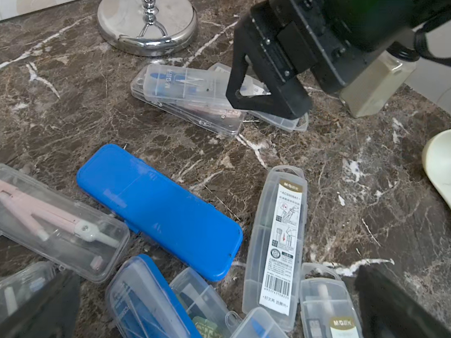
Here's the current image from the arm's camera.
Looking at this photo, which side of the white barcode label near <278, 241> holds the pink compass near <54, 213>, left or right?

Left.

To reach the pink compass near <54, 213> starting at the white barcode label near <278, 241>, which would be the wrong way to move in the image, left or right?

Right.

